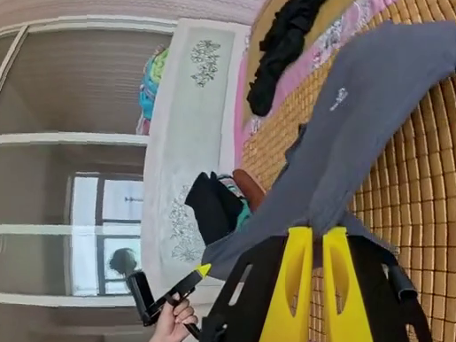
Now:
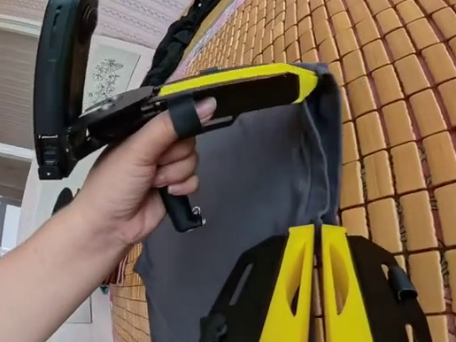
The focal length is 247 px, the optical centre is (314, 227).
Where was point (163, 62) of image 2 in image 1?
[280, 48]
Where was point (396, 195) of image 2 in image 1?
out of view
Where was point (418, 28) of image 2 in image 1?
out of view
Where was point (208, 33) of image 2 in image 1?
[338, 25]
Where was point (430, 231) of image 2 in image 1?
out of view
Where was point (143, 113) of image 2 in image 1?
moved
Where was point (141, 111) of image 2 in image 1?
moved
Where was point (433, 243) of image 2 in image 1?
out of view
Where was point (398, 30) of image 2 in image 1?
out of view
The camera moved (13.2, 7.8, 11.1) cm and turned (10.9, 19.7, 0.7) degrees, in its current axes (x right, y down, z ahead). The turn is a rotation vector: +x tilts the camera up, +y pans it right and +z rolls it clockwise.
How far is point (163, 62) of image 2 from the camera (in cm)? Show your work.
Match in image 1: (280, 48)
Lens distortion: too large to triangulate
Estimated depth ~ 60.6 cm
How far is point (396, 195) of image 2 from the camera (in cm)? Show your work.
Match in image 1: out of view, so can't triangulate
Estimated depth ~ 14.2 cm
